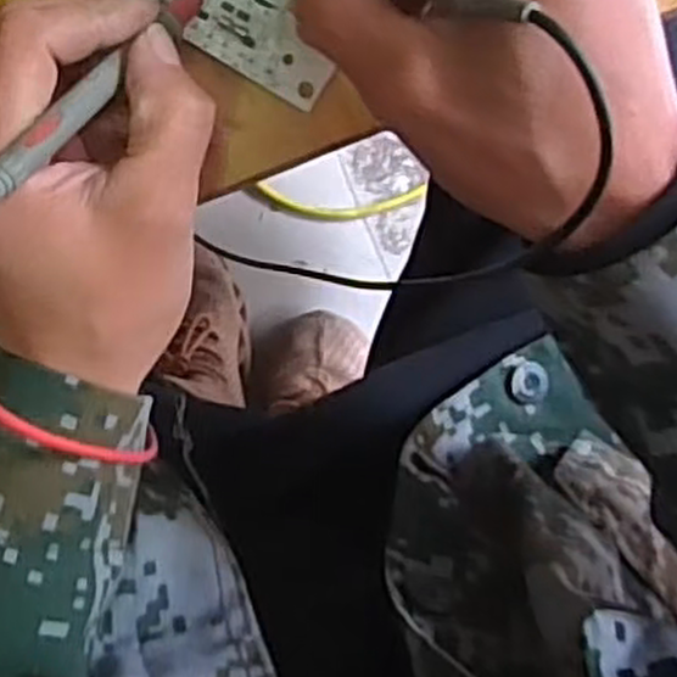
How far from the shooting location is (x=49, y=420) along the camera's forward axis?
294 mm

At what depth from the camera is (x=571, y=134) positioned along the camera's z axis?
245mm

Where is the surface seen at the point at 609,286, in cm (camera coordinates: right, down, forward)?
(7.1, -1.5, 26.3)

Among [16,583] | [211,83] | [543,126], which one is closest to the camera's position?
[543,126]

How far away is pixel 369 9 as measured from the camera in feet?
0.820

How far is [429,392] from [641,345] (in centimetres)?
19.8

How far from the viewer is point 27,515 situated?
0.961 feet

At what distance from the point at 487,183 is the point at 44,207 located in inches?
4.93

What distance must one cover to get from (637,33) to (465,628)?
216 millimetres

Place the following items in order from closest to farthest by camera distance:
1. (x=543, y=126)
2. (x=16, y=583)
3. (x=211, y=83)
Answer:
(x=543, y=126) < (x=16, y=583) < (x=211, y=83)

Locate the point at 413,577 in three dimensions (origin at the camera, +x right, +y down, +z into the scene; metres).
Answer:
(0.026, 0.084, 0.377)

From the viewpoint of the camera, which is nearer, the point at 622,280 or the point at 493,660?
the point at 622,280

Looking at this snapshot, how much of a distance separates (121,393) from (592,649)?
0.518 ft

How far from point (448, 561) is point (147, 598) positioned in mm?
113

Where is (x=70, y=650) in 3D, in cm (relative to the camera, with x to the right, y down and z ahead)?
(-8.2, 9.2, 30.4)

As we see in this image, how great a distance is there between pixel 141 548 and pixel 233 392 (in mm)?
428

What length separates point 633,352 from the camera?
279 millimetres

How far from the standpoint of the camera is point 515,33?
0.234 meters

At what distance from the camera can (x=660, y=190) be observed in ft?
0.847

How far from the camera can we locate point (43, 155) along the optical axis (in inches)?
10.14

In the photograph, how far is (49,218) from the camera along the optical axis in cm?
26.7

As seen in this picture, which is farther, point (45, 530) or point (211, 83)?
point (211, 83)
